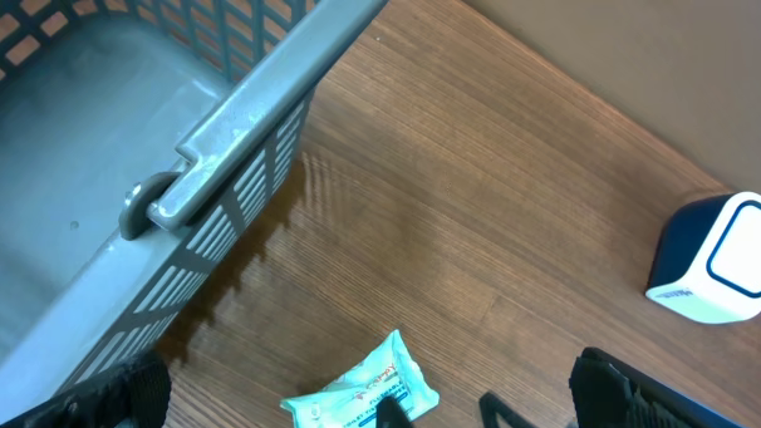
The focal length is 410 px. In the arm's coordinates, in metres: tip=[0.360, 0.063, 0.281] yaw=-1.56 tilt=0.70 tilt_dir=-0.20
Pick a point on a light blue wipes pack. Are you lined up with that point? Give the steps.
Light blue wipes pack: pixel (334, 413)
Where the gripper would land if lowered vertically: (313, 333)
Offset right in the picture: about 0.019 m
Offset up in the picture: about -0.064 m
Picture right, in the arm's axes = (cos(yaw), sin(yaw)) = (cos(-1.56), sin(-1.56)) = (0.011, -1.000)
Picture up, in the arm's axes = (-sin(yaw), cos(yaw)) = (1.000, 0.011)
Move = offset right * picture right + offset up * picture up = 0.019 * (0.011, -1.000) + (-0.064) * (1.000, 0.011) = (-0.064, -0.020) m
New position = tip + move = (0.360, 0.063) + (-0.064, -0.020) = (0.296, 0.043) m
Length of the move = sqrt((-0.064)^2 + (-0.020)^2) = 0.067 m
Lined up (within 0.02 m)? 0.067 >= 0.02, so no
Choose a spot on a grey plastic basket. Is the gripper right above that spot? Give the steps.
Grey plastic basket: pixel (97, 94)
Where the gripper would land if lowered vertically: (313, 333)
Offset right in the picture: about -0.201 m
Offset up in the picture: about 0.204 m
Picture right, in the arm's axes = (cos(yaw), sin(yaw)) = (cos(-1.56), sin(-1.56)) = (0.011, -1.000)
Picture up, in the arm's axes = (-sin(yaw), cos(yaw)) = (1.000, 0.011)
Move = offset right * picture right + offset up * picture up = -0.201 * (0.011, -1.000) + 0.204 * (1.000, 0.011) = (0.202, 0.203) m
New position = tip + move = (0.360, 0.063) + (0.202, 0.203) = (0.562, 0.266) m
Length of the move = sqrt(0.202^2 + 0.203^2) = 0.286 m
Lined up (within 0.02 m)? 0.286 >= 0.02, so no
